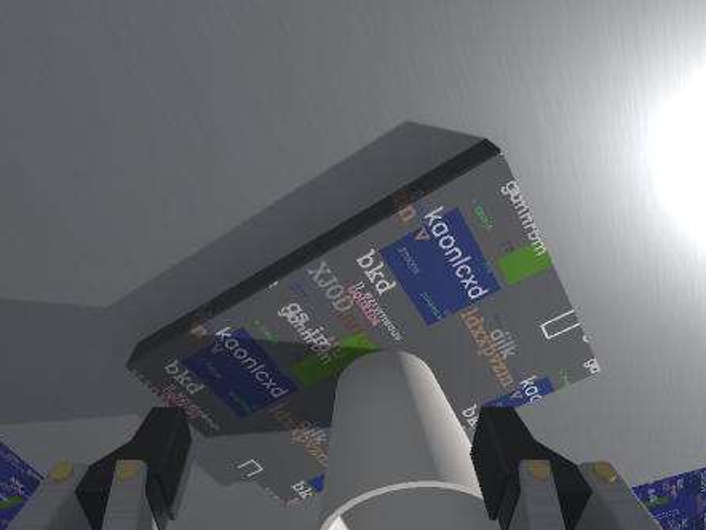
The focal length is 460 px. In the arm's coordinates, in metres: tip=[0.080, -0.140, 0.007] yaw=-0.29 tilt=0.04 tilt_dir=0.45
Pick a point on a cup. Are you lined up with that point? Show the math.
Cup: at (395, 452)
Going straight down, the gripper lands at: (325, 265)
Error right in the picture: about 0.025 m
Error up in the picture: about -0.043 m
Picture right, in the arm's axes = (cos(yaw), sin(yaw)) = (cos(-0.29), sin(-0.29)) = (0.958, -0.286)
Picture up, in the arm's axes = (-sin(yaw), cos(yaw)) = (0.286, 0.958)
Move = error right * picture right + error up * picture up = 0.025 * (0.958, -0.286) + (-0.043) * (0.286, 0.958) = (0.012, -0.048) m
Target = tip + move = (0.080, -0.140) + (0.012, -0.048) = (0.092, -0.188) m
Distance to move = sqrt(0.012^2 + (-0.048)^2) = 0.049 m
Lined up (within 0.02 m)? 0.049 >= 0.02, so no
